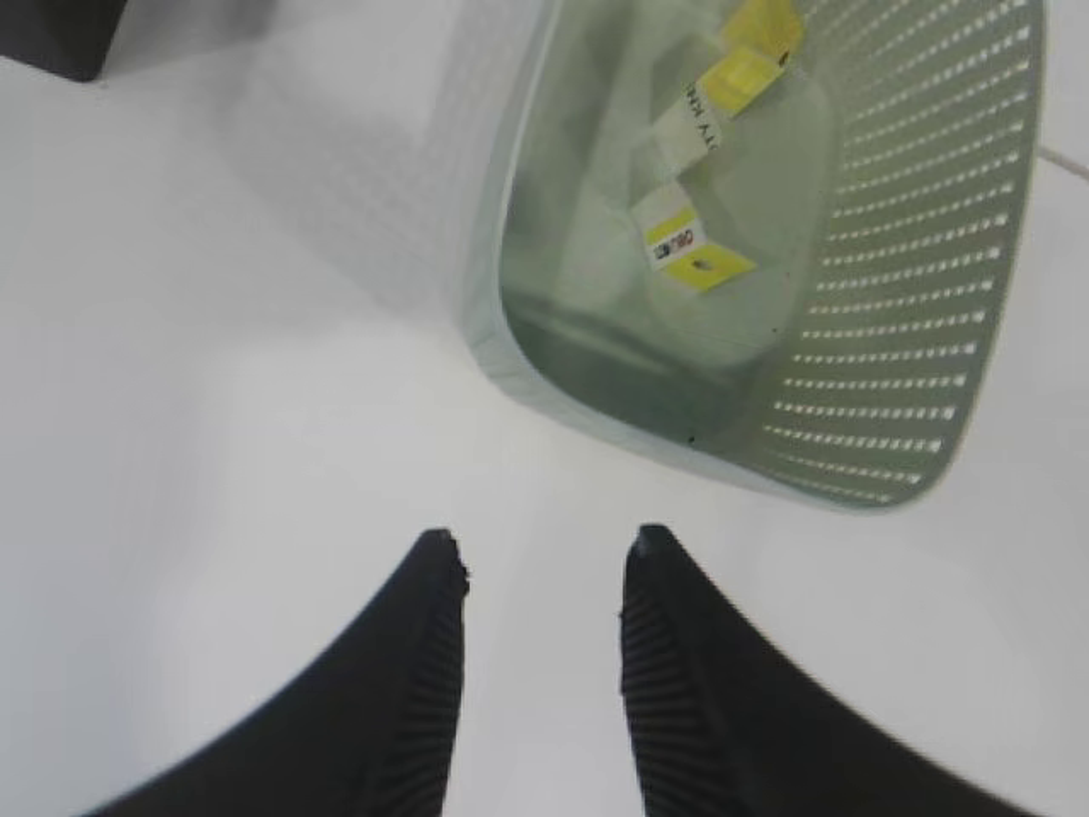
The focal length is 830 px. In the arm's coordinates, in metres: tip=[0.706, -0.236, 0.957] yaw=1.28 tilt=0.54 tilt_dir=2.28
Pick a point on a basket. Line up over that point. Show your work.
Basket: pixel (800, 256)
Where the gripper would land: (376, 464)
Offset right in the picture ≈ 0.161 m
Offset up in the picture ≈ 0.074 m
Picture right, in the arm's axes = (cos(yaw), sin(yaw)) = (cos(1.28), sin(1.28)) = (0.287, 0.958)
Picture up, in the arm's axes = (-sin(yaw), cos(yaw)) = (-0.958, 0.287)
Move = offset right * picture right + offset up * picture up = 0.161 * (0.287, 0.958) + 0.074 * (-0.958, 0.287) = (-0.025, 0.175) m
Goal = tip + move = (0.706, -0.236) + (-0.025, 0.175) = (0.681, -0.061) m
Distance to move = sqrt((-0.025)^2 + 0.175^2) = 0.177 m
Lined up to begin with (within 0.02 m)? 0.177 >= 0.02, so no
